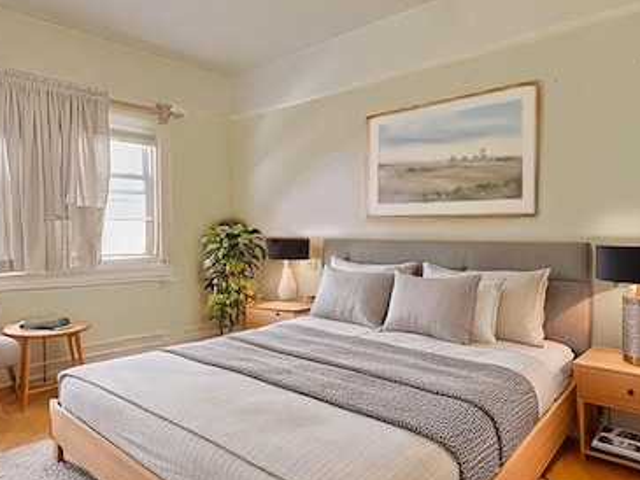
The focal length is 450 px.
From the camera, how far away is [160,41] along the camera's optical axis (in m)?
4.16

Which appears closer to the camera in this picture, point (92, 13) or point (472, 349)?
point (472, 349)

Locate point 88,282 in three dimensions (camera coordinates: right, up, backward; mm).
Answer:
(-1932, -368, -4096)

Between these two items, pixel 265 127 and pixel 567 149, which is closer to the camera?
pixel 567 149

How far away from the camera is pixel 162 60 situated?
4.53 metres

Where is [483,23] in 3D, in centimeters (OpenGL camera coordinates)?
(113, 148, -302)

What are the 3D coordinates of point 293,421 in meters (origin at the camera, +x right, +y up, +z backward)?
(-0.08, -0.63, -1.59)

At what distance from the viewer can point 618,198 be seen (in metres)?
2.48

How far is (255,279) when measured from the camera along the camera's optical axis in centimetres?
483

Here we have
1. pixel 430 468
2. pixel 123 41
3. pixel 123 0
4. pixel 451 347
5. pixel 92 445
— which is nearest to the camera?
pixel 430 468

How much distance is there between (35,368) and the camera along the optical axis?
3.83 m

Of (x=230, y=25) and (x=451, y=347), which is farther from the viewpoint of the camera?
(x=230, y=25)

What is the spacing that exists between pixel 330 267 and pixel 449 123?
1.45 m

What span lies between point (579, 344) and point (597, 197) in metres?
0.88

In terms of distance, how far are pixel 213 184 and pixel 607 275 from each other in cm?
387

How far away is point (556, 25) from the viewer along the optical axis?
268 centimetres

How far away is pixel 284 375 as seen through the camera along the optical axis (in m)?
2.05

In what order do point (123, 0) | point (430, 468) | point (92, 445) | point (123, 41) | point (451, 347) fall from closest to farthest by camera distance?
point (430, 468), point (92, 445), point (451, 347), point (123, 0), point (123, 41)

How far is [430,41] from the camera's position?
3.31m

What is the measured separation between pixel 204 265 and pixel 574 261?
11.4ft

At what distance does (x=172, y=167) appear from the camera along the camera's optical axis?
462 centimetres

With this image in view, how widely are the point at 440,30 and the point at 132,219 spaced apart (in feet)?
10.5

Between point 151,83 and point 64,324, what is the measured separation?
230 centimetres
